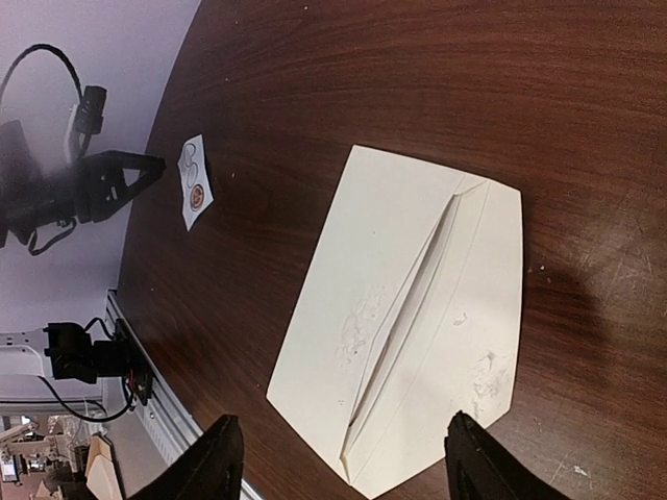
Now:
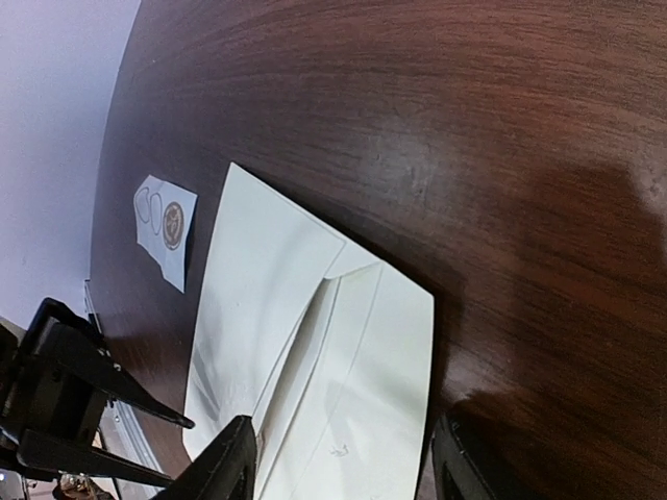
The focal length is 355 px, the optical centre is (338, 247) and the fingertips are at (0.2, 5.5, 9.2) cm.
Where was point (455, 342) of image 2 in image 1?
[536, 221]
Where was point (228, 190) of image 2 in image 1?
[352, 163]
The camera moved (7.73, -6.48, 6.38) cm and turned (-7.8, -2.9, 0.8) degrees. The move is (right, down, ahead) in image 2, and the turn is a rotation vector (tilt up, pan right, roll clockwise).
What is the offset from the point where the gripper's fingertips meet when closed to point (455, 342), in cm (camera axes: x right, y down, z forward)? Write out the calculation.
Same point in image 1: (536, 221)
Lens distortion: too large to triangulate
Depth by eye: about 9.3 cm
Right of the camera: about 3.3 cm
Down from the camera: about 2.6 cm
Offset = (right, down, depth) - fingertips = (3.3, 2.6, 9.3) - (0.2, 5.5, 9.2) = (3.1, -2.9, 0.1) cm
Is that point where the fingertips would close? no
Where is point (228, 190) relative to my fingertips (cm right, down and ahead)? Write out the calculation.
Same point in image 1: (352, 163)
Lens distortion: small
Without the rotation = (352, 163) rotated by (7.8, 2.9, -0.8) degrees = (369, 109)
Shift in x = 369 - 228 = 141 px
Pixels from centre = 369 - 338 = 31 px
Depth = (focal length * move right - pixels from centre * move ahead) / shift = (355 * 7.73 - 31 * 6.38) / 141 = (2744.15 - 197.78) / 141 = 2546.37 / 141 = 18.1 cm
Right of the camera: about -5.8 cm
Down from the camera: about -3.1 cm
Offset = (right, down, depth) - fingertips = (-5.8, -3.1, 18.1) - (0.2, 5.5, 9.2) = (-6.0, -8.6, 8.9) cm
Is that point where the fingertips would close? no
